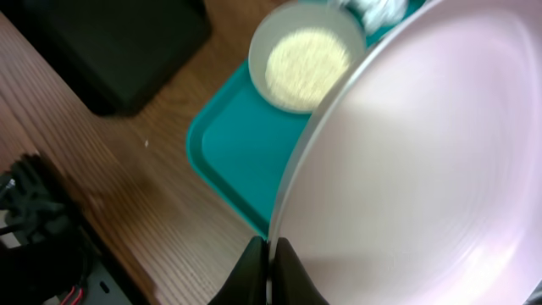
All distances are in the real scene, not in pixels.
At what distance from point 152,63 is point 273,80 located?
167 millimetres

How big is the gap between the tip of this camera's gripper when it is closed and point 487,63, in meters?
0.124

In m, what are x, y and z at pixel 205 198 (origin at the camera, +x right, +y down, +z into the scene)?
(-0.078, 0.058, 0.340)

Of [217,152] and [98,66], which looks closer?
[217,152]

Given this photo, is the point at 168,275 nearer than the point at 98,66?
Yes

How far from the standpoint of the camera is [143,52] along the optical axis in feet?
1.200

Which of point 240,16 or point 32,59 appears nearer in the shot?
point 240,16

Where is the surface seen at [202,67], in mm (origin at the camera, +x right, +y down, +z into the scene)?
(-85, -109, 355)

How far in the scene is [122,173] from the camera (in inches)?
14.09

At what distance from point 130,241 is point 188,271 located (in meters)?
0.085

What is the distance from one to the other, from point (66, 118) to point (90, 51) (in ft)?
0.322

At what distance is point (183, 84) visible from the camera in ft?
1.170

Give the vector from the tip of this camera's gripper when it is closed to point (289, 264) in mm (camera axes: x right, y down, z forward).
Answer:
(6, -5, -24)

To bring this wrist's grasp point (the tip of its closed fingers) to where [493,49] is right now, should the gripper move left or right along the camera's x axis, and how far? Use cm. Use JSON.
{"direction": "right", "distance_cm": 9.9}

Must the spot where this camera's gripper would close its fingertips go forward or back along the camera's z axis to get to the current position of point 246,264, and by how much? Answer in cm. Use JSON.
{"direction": "back", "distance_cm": 2.3}

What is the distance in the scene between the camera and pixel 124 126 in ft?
1.191

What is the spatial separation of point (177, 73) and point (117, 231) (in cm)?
21.9

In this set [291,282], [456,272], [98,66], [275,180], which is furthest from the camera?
[98,66]

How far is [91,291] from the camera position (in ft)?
1.057

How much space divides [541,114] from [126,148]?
1.297 feet

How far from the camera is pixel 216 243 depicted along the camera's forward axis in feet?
1.093

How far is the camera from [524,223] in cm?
15.9

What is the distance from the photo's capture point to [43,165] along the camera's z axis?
1.226 ft

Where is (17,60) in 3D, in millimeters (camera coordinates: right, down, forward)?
(-364, -131, 395)

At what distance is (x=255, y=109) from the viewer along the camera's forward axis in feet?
1.106

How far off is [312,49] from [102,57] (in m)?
0.284

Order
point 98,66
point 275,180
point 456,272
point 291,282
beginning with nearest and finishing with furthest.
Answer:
point 291,282
point 456,272
point 275,180
point 98,66
